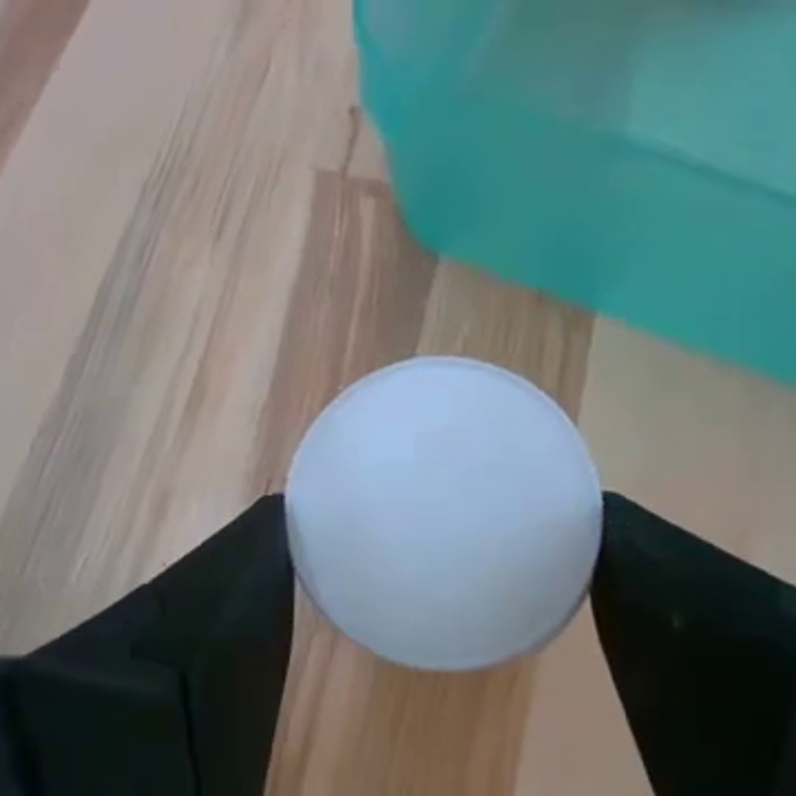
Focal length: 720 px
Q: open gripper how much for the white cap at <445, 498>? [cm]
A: It measures about 4.3 centimetres.
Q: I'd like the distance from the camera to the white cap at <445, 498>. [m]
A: Approximately 0.097 metres.
